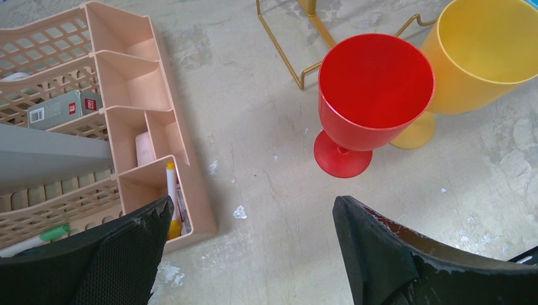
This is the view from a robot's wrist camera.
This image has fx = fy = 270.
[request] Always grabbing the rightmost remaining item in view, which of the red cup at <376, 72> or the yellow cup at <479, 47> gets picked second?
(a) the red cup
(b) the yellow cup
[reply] (a) the red cup
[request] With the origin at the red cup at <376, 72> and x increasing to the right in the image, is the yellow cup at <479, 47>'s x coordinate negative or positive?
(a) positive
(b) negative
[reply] (a) positive
